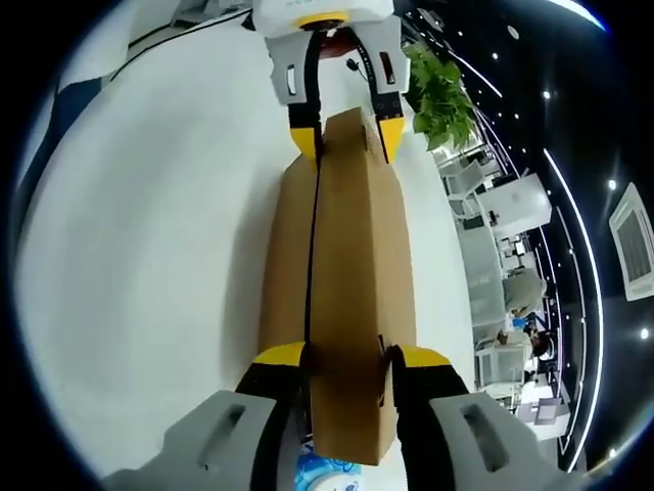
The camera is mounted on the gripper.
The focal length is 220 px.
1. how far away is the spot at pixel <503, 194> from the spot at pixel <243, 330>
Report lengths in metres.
roughly 5.706 meters
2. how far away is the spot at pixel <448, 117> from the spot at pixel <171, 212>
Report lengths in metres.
roughly 0.649 meters
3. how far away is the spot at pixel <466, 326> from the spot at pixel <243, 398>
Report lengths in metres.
roughly 0.843 meters
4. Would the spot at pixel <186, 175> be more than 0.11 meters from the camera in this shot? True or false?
true
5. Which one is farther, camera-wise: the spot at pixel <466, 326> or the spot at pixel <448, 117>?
the spot at pixel <466, 326>
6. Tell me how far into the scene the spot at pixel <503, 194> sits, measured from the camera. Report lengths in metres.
roughly 3.977 meters
